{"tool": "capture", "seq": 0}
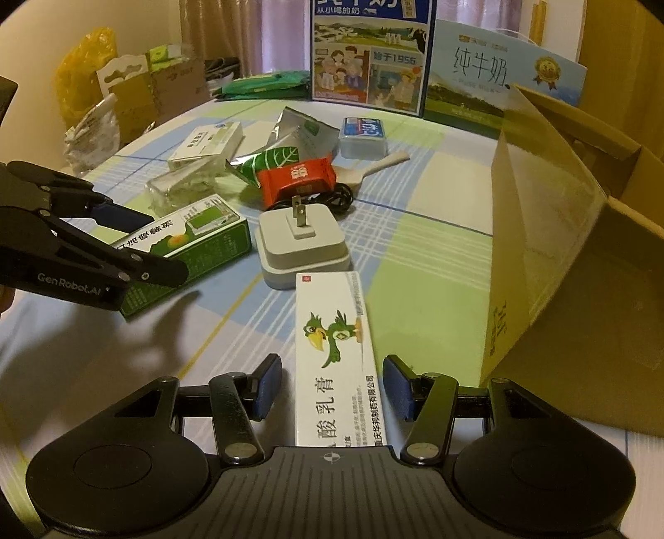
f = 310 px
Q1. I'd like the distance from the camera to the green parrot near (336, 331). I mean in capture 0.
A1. Roughly 5.6 inches

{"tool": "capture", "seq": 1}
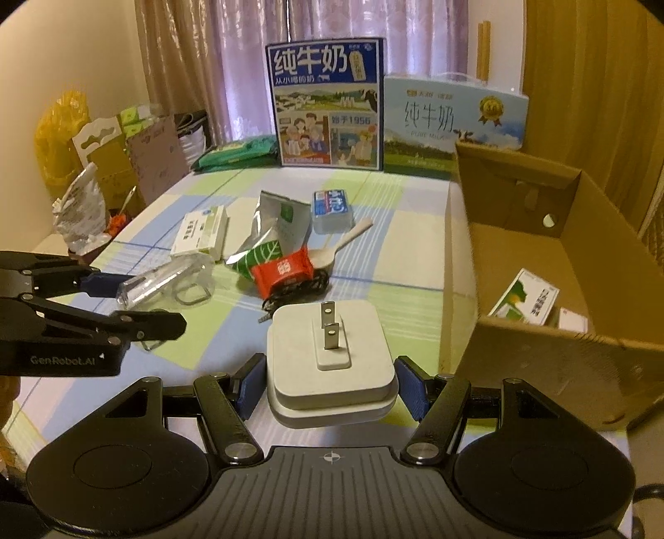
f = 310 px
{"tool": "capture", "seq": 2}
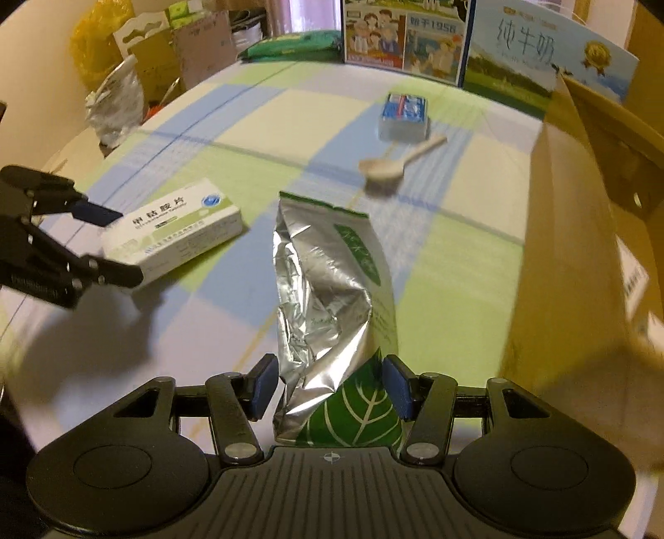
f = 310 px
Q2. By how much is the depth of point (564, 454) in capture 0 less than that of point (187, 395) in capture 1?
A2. 1.4 inches

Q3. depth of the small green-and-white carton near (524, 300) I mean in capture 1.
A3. Roughly 11.3 inches

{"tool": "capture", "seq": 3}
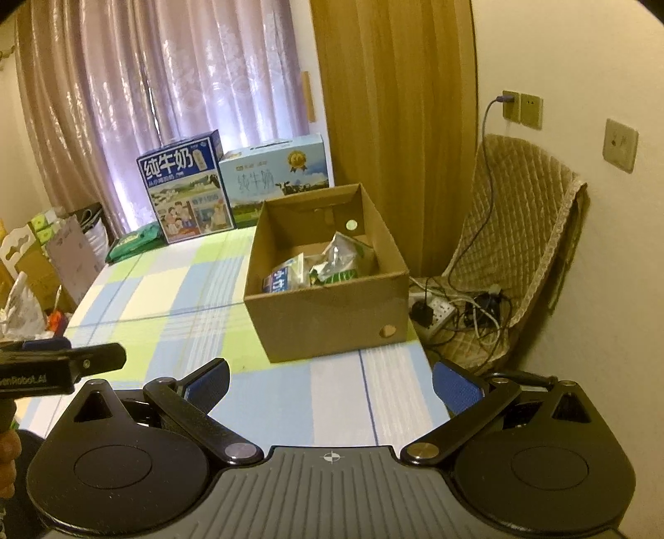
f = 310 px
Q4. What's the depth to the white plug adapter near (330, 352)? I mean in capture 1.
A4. Roughly 4.9 inches

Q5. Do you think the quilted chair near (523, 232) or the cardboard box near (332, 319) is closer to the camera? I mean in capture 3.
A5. The cardboard box

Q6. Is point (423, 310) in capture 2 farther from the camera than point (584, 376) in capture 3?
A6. No

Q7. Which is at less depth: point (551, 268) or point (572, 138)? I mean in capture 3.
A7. Point (572, 138)

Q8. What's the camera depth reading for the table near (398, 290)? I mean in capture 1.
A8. Roughly 14.1 inches

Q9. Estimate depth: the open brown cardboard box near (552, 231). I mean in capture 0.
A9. Roughly 4.3 inches

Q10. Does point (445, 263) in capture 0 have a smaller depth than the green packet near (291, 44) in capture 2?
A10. Yes

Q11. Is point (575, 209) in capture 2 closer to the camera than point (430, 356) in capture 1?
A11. Yes

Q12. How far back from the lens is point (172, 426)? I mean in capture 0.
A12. Roughly 2.5 inches

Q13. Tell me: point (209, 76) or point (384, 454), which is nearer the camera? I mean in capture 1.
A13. Point (384, 454)

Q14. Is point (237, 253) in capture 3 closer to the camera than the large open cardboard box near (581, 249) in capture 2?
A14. No

